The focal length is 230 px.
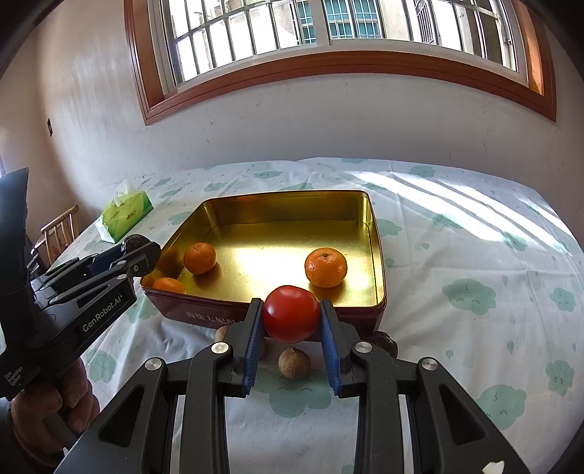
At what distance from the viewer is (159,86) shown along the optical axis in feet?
2.178

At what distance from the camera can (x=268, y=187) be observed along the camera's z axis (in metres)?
0.430

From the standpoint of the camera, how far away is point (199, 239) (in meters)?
0.309

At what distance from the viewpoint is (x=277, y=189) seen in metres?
0.417

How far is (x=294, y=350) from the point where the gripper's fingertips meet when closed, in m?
0.048

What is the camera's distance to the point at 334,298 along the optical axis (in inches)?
8.28

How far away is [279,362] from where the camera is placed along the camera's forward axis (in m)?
0.155

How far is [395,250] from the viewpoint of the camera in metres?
0.247

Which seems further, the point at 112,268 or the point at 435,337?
the point at 435,337

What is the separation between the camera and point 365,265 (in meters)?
0.236

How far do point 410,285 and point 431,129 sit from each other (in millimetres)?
506

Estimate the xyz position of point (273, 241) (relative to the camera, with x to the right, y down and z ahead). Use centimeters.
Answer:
(-2.3, -0.9, 29.4)

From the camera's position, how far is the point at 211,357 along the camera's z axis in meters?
0.071

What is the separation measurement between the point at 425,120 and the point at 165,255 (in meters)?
0.650

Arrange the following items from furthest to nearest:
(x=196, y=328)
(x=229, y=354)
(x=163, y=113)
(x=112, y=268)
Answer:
(x=163, y=113)
(x=196, y=328)
(x=112, y=268)
(x=229, y=354)

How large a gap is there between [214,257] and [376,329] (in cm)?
19.9

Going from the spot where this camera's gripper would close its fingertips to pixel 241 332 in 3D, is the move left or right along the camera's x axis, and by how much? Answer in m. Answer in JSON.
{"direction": "left", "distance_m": 0.022}

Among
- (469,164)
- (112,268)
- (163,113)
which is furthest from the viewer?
(163,113)

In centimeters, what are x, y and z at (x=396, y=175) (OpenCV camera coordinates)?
(21.3, -14.8, 39.9)

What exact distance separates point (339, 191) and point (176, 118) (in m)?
0.776

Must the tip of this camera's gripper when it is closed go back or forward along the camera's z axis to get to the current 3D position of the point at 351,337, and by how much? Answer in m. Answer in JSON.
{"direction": "back", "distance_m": 0.043}

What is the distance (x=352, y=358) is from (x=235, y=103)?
29.43 inches

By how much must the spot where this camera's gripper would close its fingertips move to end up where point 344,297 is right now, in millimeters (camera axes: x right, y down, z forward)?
(50, 11, 81)

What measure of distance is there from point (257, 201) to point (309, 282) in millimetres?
141

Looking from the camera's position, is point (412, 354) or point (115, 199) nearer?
point (412, 354)

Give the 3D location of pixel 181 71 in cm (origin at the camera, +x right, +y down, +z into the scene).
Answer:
(-51.0, -82.6, 70.7)

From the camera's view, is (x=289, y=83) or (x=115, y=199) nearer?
(x=115, y=199)
